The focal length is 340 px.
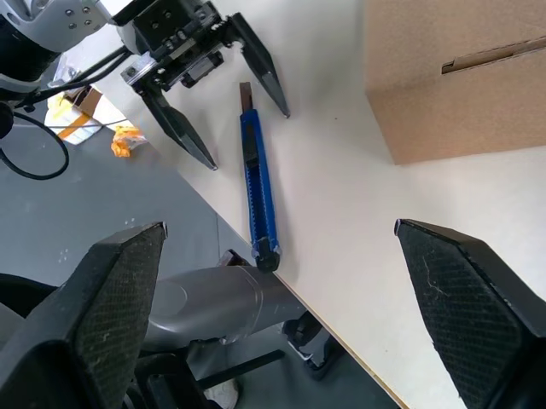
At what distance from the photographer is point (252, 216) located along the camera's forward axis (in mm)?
204

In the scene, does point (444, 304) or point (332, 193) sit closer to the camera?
point (444, 304)

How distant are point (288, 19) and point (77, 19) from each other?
0.498 feet

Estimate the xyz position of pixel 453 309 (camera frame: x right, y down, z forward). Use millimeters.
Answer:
(41, 24, 74)

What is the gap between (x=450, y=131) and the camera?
0.159 metres

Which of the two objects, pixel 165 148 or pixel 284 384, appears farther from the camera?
pixel 284 384

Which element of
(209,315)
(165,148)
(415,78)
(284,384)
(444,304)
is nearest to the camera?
(444,304)

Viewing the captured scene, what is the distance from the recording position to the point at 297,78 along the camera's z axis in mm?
242

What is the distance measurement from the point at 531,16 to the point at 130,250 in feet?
0.477

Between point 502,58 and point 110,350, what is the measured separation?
15.3 cm

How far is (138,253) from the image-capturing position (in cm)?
8.1

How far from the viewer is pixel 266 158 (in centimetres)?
22.9

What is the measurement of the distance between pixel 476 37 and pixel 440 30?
1.4cm

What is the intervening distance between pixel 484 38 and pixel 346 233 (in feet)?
0.338

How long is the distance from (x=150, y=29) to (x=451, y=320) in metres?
0.217

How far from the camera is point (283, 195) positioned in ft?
0.690

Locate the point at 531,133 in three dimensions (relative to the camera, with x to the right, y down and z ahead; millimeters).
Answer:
(116, -30, 148)

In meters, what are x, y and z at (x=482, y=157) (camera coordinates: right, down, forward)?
(0.102, -0.021, 0.161)

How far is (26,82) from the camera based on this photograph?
0.834 feet

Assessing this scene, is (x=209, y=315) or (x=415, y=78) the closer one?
(x=415, y=78)

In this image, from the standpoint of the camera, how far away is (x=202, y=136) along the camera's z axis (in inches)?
10.65

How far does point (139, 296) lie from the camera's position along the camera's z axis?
82 millimetres

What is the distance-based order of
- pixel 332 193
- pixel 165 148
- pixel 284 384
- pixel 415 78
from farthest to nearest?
pixel 284 384 > pixel 165 148 > pixel 332 193 > pixel 415 78
